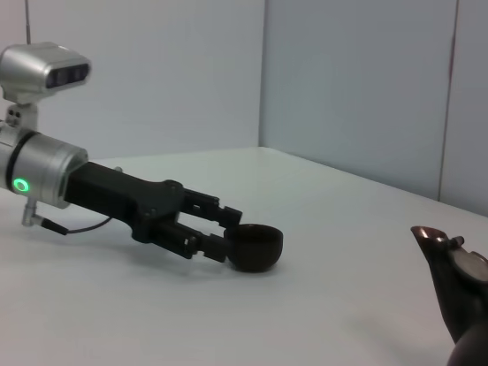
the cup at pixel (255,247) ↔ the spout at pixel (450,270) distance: 18 centimetres
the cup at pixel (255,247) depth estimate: 44 centimetres
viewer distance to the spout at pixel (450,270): 28 centimetres
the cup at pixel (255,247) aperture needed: 5 centimetres
